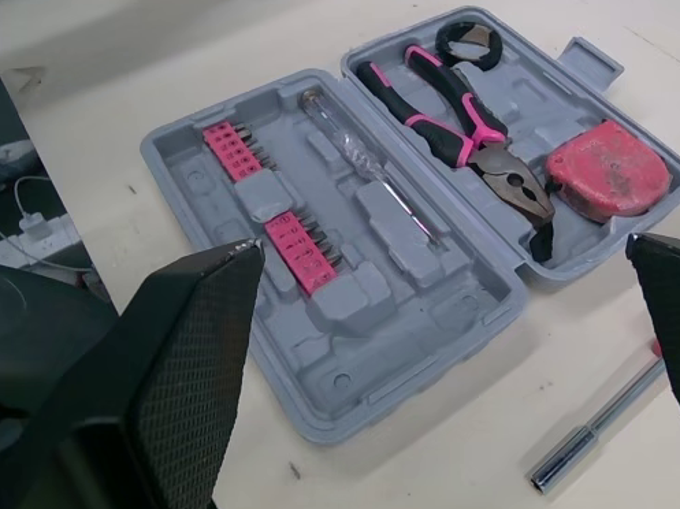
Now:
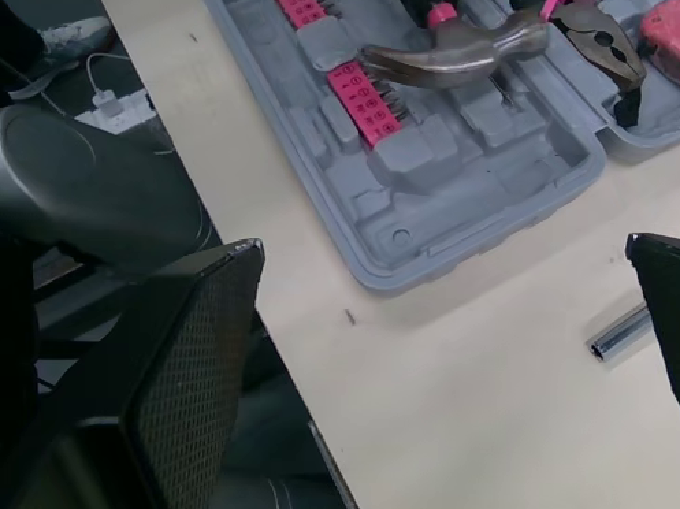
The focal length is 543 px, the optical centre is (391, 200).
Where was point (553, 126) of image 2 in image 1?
[477, 263]
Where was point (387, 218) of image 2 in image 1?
[328, 364]
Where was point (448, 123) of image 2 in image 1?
[380, 268]
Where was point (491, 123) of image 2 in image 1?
[421, 264]
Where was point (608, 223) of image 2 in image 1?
[534, 354]
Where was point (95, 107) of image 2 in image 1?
[21, 231]
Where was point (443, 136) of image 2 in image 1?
[377, 280]
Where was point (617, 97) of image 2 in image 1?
[532, 232]
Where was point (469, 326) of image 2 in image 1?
[413, 470]
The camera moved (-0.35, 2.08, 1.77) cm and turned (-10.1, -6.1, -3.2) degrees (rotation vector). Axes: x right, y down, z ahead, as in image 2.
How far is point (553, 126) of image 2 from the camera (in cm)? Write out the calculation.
In image 1: (477, 263)
Lens distortion: small
With the camera's turn undone = (477, 263) rotated by (10.1, 6.1, 3.2) degrees = (536, 174)
Parallax in y = 174 - 126 = 48 px
Pixels from centre = 174 - 200 = -26 px
Depth = (focal length · move down - pixels from centre · move ahead) / parallax = (543 · 2.08 - (-26) · 1.77) / 48 = (1129.44 - (-46.02)) / 48 = 1175.46 / 48 = 24.5 cm
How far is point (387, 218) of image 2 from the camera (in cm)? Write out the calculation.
In image 1: (328, 364)
Lens distortion: small
With the camera's turn undone = (328, 364) rotated by (10.1, 6.1, 3.2) degrees = (381, 261)
Parallax in y = 261 - 218 = 43 px
Pixels from centre = 261 - 200 = 61 px
Depth = (focal length · move down - pixels from centre · move ahead) / parallax = (543 · 2.08 - 61 · 1.77) / 43 = (1129.44 - 107.97) / 43 = 1021.47 / 43 = 23.8 cm
